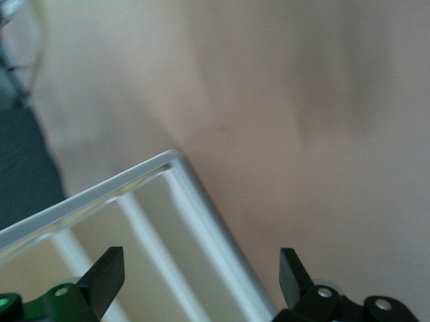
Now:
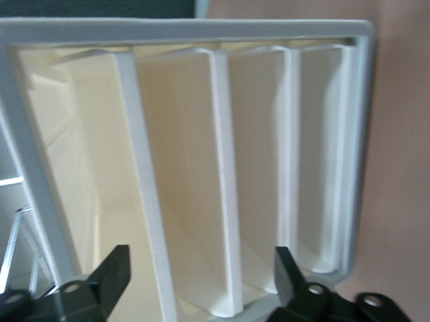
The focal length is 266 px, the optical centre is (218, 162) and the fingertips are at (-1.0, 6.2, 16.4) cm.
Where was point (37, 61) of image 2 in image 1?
out of view
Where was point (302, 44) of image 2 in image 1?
[133, 184]
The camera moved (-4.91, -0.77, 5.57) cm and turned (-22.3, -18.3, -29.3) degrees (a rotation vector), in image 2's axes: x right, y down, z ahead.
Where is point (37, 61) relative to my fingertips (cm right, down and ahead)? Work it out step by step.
Match in image 1: out of view, so can't triangulate
Estimated depth ≈ 16.5 cm
Right of the camera ≈ -11.4 cm
Down from the camera ≈ -6.4 cm
From the fingertips = (right, down, depth) - fingertips = (-11.4, -6.4, 16.5) - (-1.0, 6.2, 16.4) = (-10.4, -12.6, 0.1) cm
Between the fingers? no
